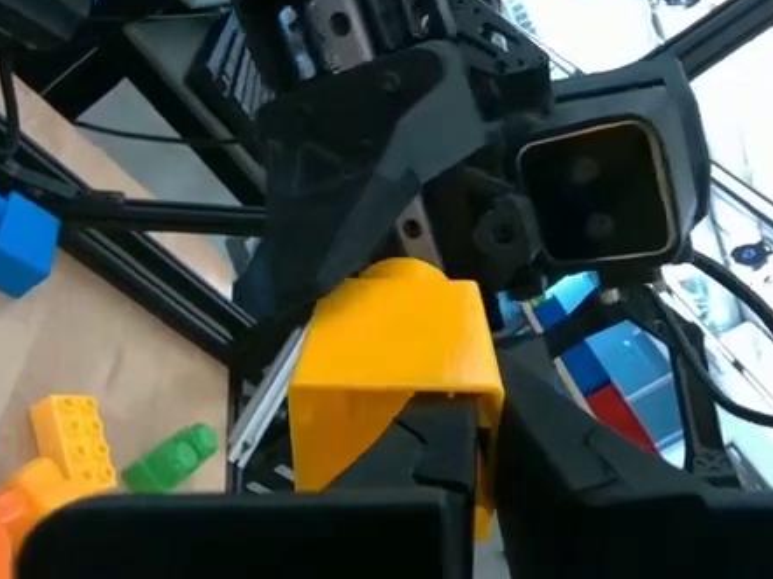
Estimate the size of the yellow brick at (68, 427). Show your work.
Real size ≈ 5.5 cm
Edges: (61, 396), (82, 481)
Size in pixels = √((82 - 61)² + (481 - 396)²) = 88 px
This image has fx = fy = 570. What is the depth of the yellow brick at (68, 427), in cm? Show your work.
Distance = focal length · real size / size in pixels = 570 · 5.5 / 88 = 35.6 cm
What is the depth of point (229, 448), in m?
0.499
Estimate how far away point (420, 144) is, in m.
0.141
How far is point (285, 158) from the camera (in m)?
0.154
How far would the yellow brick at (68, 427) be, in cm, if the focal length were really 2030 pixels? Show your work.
Distance = focal length · real size / size in pixels = 2030 · 5.5 / 88 = 126.9 cm
